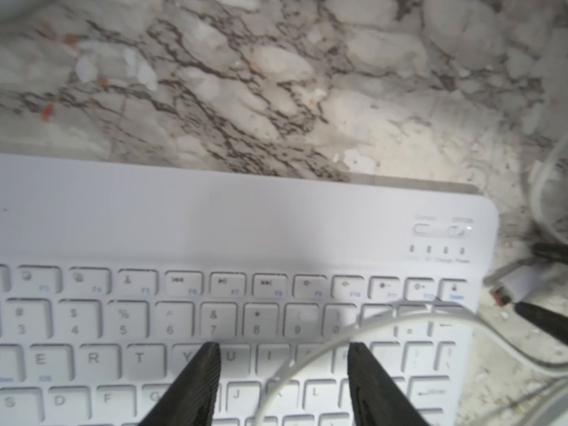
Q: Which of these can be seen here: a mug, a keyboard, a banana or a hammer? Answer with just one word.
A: Keyboard
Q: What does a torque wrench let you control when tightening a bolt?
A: How much turning force is applied
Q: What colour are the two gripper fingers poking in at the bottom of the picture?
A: The gripper fingers are black.
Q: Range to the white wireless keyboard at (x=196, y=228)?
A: Around 0.093 meters.
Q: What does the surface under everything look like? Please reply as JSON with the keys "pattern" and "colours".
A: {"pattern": "marbled stone", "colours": ["white", "grey", "brown"]}
